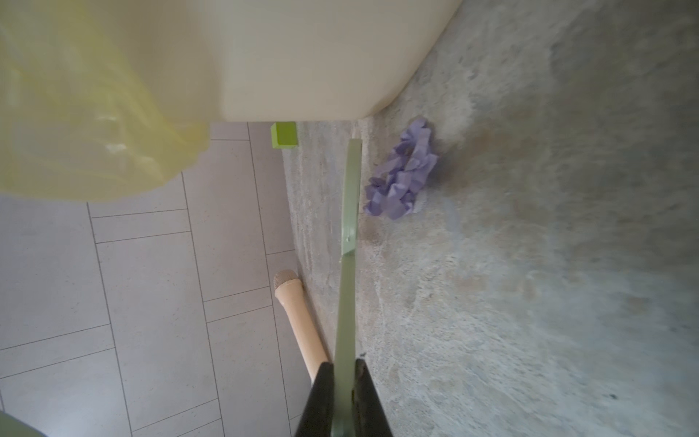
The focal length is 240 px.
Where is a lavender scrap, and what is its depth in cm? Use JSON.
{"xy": [402, 174], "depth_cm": 15.1}
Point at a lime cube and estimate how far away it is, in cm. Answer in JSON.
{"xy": [284, 134], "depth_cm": 35.6}
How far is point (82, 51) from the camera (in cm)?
6.7
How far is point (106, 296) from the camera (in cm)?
39.7
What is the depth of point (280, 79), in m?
0.12
